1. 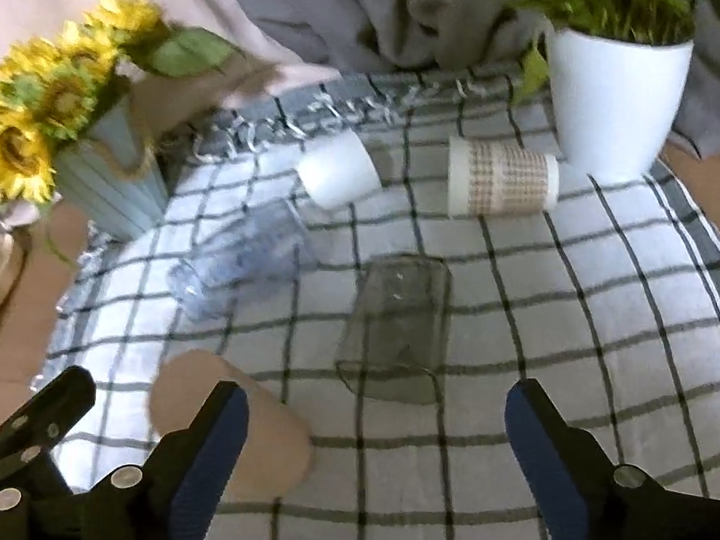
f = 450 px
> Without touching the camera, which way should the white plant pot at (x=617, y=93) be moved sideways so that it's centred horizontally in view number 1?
Left
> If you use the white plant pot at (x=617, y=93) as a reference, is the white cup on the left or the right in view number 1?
Left
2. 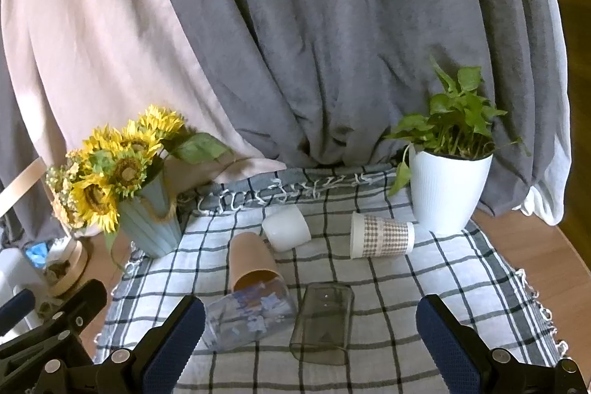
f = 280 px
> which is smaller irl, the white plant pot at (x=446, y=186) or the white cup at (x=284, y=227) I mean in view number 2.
The white cup
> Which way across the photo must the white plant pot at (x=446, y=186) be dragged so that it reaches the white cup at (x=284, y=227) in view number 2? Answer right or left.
Left
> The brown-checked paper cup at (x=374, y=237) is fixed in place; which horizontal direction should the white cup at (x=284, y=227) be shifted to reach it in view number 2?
Right
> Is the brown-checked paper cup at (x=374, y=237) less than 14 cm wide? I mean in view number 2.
Yes
